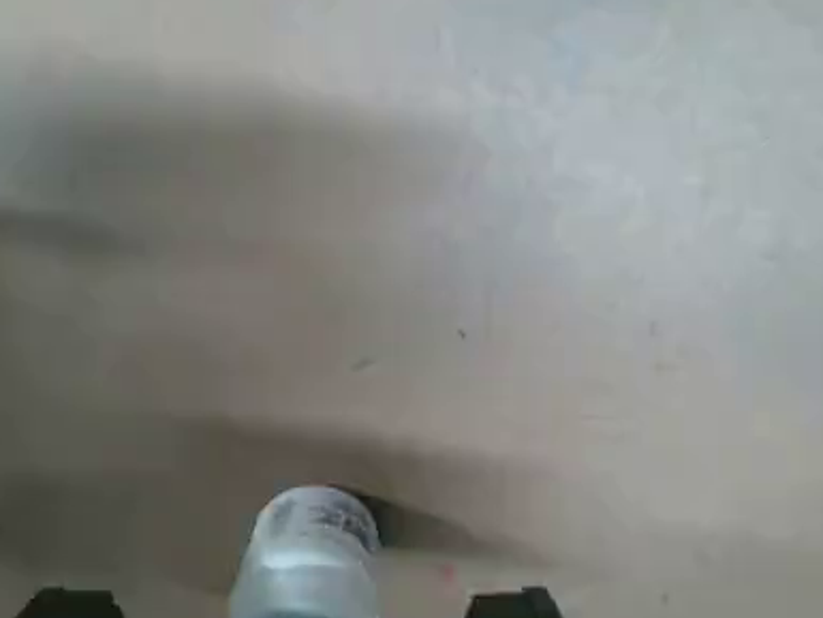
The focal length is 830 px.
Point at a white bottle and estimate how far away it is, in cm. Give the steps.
Position in the image: (302, 608)
Endpoints: (229, 607), (377, 611)
Span in the image = sqrt((377 - 229)**2 + (611 - 607)**2) = 148 px
True span ~ 3.1 cm
Distance from the camera = focal length * true span / span in the image = 830 * 3.1 / 148 = 17.4 cm
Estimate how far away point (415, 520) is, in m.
0.216
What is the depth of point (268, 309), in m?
0.205
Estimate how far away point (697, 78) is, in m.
0.188
